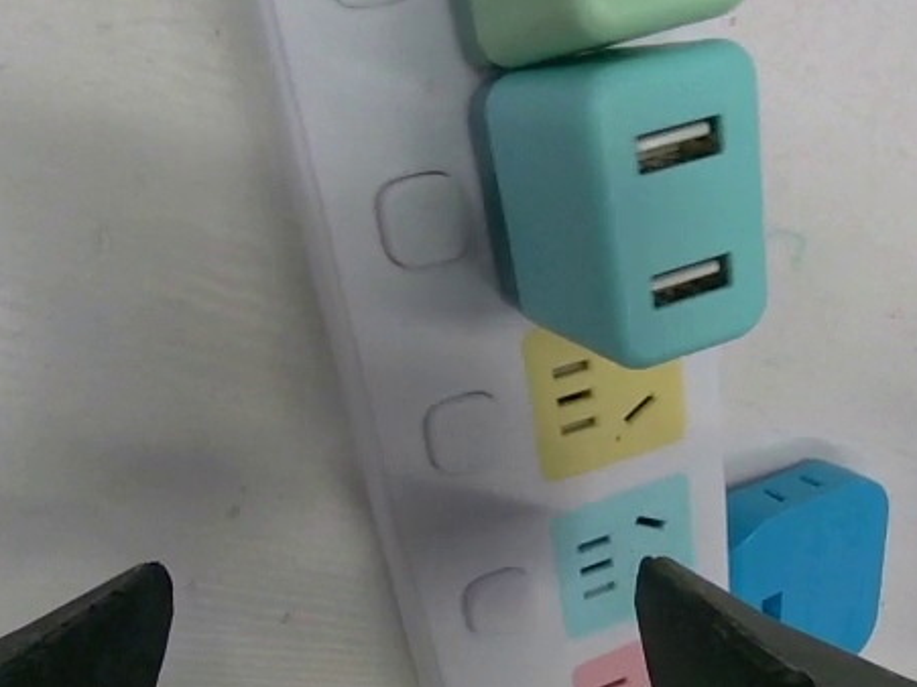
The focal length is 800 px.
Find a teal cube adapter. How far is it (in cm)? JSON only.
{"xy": [619, 153], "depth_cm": 9.6}
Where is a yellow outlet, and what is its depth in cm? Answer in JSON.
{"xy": [604, 411], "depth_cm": 16.2}
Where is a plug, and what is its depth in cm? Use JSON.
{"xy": [541, 5], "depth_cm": 9.9}
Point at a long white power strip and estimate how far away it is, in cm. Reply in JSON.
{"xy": [482, 537], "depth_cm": 16.6}
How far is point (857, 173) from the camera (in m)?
0.196
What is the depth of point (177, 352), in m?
0.161
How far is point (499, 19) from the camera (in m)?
0.110
